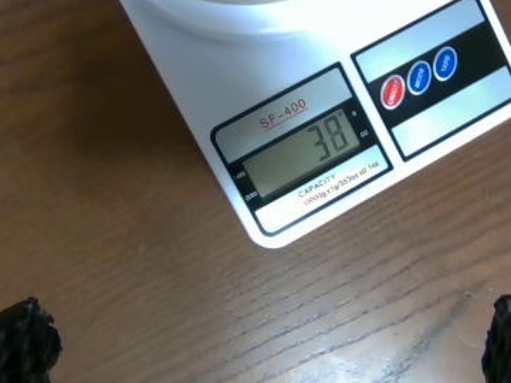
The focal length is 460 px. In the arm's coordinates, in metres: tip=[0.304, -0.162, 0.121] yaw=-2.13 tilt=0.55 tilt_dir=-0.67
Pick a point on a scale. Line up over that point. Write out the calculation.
Scale: pixel (335, 84)
Spot straight below the gripper: (255, 268)
Offset right in the picture ≈ 0.035 m
Offset up in the picture ≈ 0.086 m
Picture right, in the arm's axes = (cos(yaw), sin(yaw)) = (cos(-2.13), sin(-2.13)) = (-0.531, -0.848)
Picture up, in the arm's axes = (-sin(yaw), cos(yaw)) = (0.848, -0.531)
Move = offset right × picture right + offset up × picture up = 0.035 × (-0.531, -0.848) + 0.086 × (0.848, -0.531) = (0.054, -0.075) m
Goal = tip + move = (0.304, -0.162) + (0.054, -0.075) = (0.358, -0.237) m
Distance to move = √(0.054² + (-0.075)²) = 0.092 m
Already lined up (within 0.02 m)? 0.092 ≥ 0.02, so no
